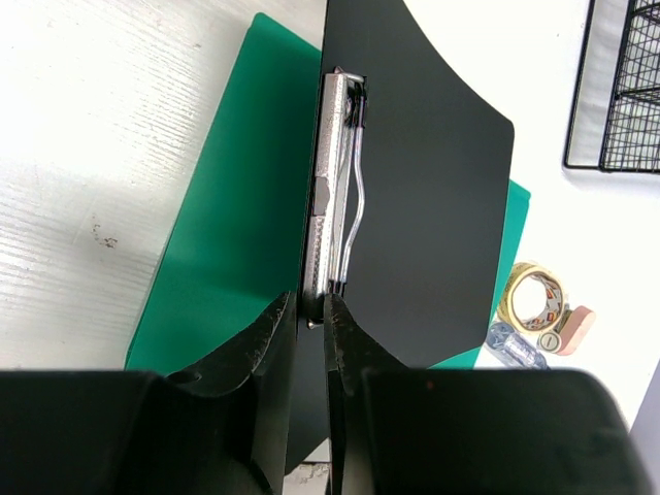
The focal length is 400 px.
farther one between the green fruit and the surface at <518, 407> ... Can't see any green fruit
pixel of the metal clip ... <335, 186>
